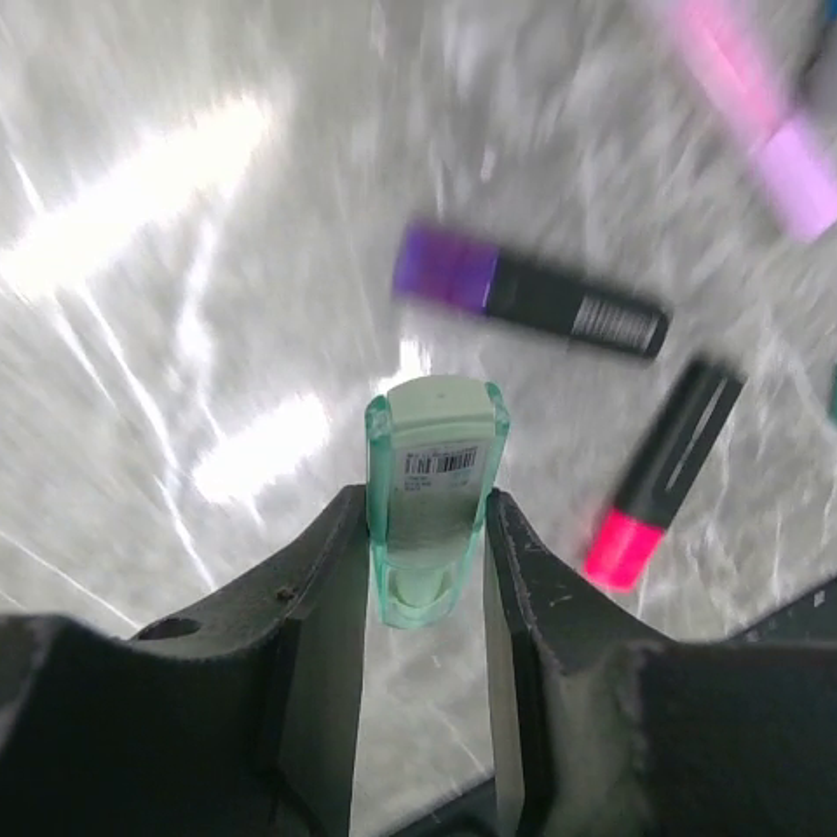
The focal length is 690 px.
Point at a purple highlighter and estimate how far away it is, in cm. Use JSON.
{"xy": [449, 269], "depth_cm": 23.4}
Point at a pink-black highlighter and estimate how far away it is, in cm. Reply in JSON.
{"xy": [668, 461], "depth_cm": 28.0}
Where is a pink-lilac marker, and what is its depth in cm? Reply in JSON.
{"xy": [773, 135], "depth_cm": 23.4}
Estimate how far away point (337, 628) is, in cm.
9.2
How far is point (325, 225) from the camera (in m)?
0.238
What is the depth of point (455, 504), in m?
0.141
